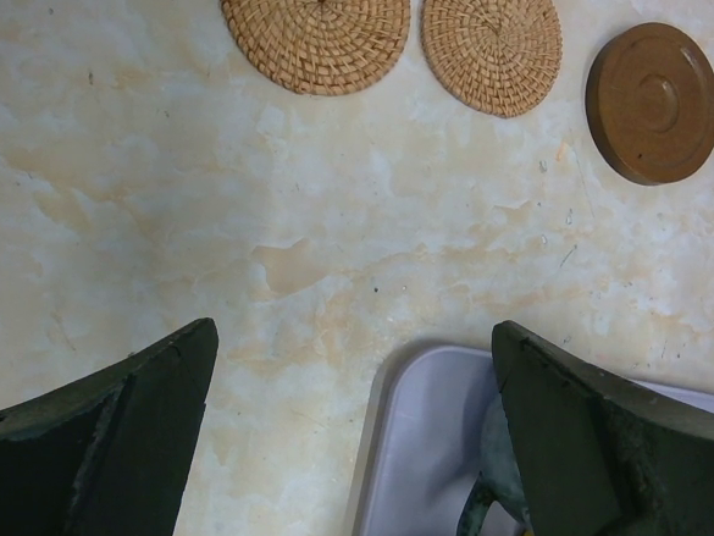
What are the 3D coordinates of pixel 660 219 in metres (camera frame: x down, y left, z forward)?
(-0.035, -0.216, 0.338)

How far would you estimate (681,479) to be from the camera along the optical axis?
63 millimetres

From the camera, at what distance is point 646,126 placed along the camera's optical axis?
12.74 inches

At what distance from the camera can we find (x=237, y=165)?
0.823 ft

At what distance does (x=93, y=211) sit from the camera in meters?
0.230

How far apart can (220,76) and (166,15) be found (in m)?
0.039

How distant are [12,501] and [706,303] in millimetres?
420

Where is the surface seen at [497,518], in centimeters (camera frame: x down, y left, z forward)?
(14.9, -8.3, 28.1)

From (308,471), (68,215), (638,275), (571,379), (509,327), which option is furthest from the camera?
(638,275)

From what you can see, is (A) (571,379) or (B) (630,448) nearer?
(B) (630,448)

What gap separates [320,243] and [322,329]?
0.155 feet

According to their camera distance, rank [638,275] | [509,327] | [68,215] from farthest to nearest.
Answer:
[638,275] → [68,215] → [509,327]

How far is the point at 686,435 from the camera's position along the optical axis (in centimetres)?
6.3

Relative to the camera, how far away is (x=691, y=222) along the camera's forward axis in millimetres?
347

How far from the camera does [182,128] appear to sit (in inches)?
9.55

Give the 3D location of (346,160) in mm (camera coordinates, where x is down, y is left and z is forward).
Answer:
(-60, 6, 269)

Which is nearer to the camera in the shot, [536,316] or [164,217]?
[164,217]

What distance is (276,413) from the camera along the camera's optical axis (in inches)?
10.10

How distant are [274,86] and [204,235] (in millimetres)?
89

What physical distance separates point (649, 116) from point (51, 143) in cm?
36.3

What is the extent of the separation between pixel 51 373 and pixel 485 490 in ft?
0.762

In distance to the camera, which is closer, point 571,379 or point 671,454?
point 671,454

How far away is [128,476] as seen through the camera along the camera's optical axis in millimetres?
93
